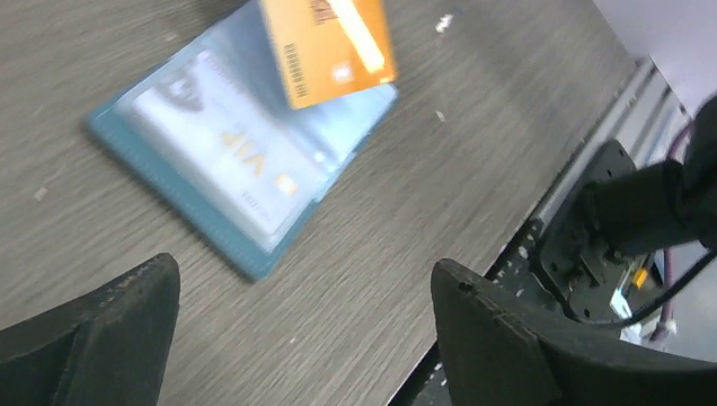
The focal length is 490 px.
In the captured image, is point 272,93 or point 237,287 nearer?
point 237,287

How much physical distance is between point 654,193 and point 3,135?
38.5 cm

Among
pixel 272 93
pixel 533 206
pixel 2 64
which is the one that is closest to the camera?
pixel 2 64

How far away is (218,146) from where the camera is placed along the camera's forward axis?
0.223 m

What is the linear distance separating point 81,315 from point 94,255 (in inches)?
4.25

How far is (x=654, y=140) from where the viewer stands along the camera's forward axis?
54.0 centimetres

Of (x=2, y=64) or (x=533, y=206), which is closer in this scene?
(x=2, y=64)

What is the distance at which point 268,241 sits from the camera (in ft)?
0.728

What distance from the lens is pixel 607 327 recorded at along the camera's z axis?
0.362m

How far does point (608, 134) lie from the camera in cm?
48.6

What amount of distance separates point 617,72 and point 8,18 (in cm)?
55.6

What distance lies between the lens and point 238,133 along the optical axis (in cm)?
23.2

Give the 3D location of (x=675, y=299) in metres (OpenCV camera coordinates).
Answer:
(0.275, 0.085, 0.448)

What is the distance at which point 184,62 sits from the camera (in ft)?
0.747

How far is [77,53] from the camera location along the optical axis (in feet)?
0.686

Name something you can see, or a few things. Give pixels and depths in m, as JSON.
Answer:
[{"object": "glossy orange barcode card", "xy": [319, 23], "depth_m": 0.227}]

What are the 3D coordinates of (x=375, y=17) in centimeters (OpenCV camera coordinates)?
(0.8, -8.8, 23.3)

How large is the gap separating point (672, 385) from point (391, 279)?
0.724ft
